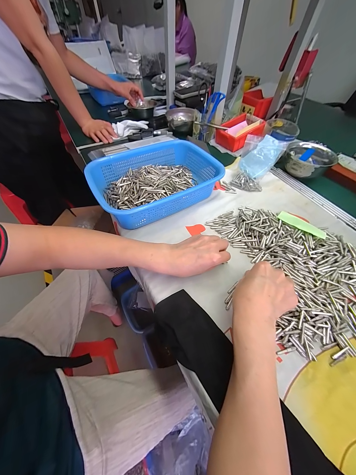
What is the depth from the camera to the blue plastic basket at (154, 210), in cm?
41.7
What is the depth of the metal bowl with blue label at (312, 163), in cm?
49.0
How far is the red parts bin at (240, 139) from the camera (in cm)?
59.6
